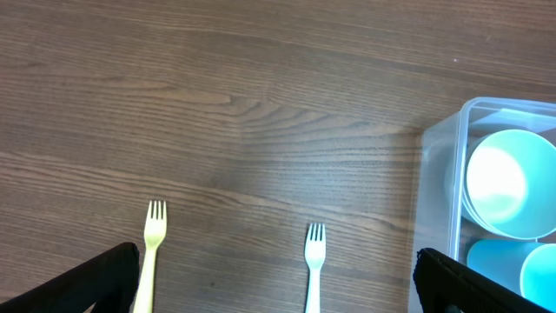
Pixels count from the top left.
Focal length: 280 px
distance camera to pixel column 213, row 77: 376 mm
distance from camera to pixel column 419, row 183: 369 mm
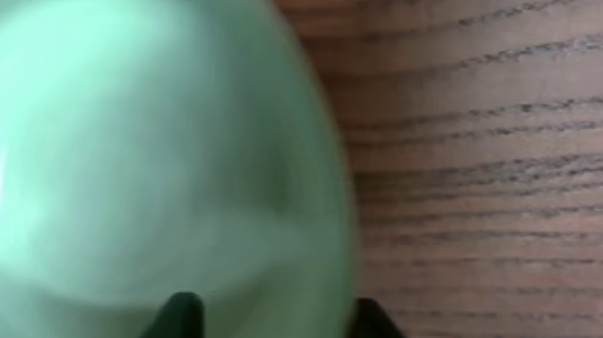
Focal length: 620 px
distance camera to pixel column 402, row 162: 131 mm
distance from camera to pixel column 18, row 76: 129 mm
